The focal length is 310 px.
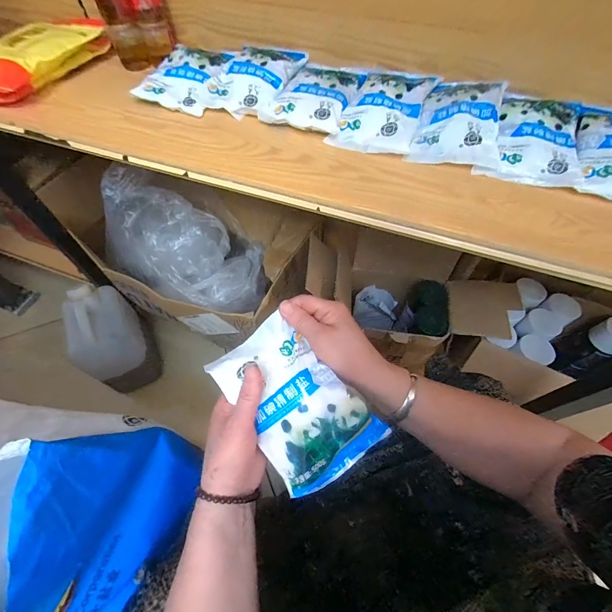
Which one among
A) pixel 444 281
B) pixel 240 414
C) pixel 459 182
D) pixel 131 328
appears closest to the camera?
pixel 240 414

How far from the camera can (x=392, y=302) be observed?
2.336ft

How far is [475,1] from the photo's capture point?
1.317 ft

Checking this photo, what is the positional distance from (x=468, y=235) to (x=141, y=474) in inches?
18.16

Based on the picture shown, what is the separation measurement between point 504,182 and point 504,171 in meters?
0.023

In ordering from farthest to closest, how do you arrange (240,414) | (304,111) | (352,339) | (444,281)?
1. (444,281)
2. (304,111)
3. (352,339)
4. (240,414)

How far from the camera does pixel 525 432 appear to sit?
0.298 m

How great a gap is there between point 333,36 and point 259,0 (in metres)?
0.127

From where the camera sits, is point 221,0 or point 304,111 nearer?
point 304,111

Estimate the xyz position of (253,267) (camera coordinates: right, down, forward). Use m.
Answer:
(-0.111, -0.081, 0.655)

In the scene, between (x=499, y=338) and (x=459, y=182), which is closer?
(x=459, y=182)

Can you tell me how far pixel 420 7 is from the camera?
44.3cm

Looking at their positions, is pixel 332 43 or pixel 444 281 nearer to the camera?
pixel 332 43

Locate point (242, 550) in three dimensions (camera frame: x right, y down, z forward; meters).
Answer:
(-0.055, 0.211, 0.270)

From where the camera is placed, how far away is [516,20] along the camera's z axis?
1.275ft

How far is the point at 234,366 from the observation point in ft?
1.059

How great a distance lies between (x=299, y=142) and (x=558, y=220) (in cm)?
33.4

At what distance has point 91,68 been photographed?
1.794 feet

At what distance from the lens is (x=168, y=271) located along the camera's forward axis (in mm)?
590

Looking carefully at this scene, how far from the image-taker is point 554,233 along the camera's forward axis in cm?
35.7

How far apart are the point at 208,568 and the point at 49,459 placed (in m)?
0.156

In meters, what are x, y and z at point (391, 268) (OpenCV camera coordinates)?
(0.187, -0.083, 0.688)

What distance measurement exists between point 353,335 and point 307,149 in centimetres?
26.7
